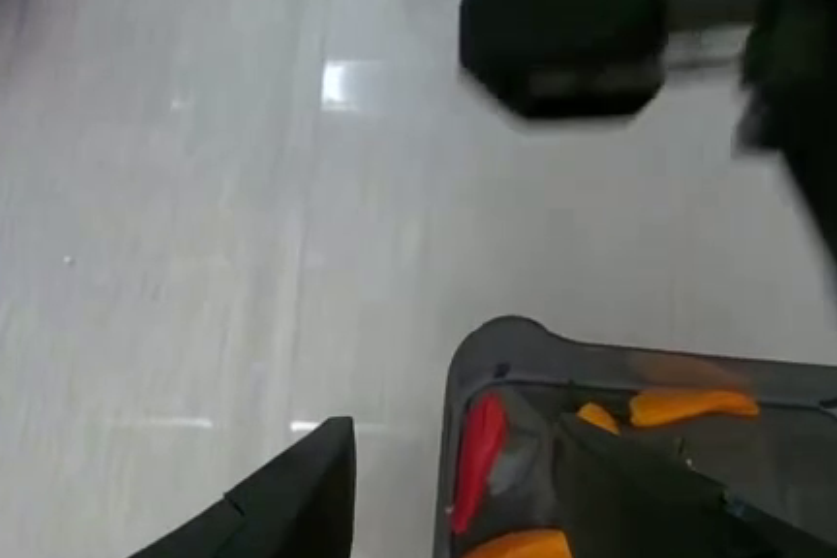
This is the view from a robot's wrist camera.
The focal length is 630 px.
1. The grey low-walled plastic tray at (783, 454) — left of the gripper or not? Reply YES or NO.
NO
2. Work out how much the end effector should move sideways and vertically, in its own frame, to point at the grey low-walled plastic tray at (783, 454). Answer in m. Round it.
0.16 metres to the right; 0.08 metres down
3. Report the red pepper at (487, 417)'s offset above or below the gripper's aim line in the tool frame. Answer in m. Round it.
0.06 metres down
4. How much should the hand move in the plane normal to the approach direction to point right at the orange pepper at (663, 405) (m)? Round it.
0.10 metres to the right; 0.06 metres down
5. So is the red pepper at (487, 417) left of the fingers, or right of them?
right
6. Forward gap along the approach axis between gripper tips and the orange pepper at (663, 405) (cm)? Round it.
approximately 14 centimetres
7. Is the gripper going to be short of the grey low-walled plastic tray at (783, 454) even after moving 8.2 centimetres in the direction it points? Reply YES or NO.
YES
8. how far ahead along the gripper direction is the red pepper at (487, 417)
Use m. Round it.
approximately 0.14 metres
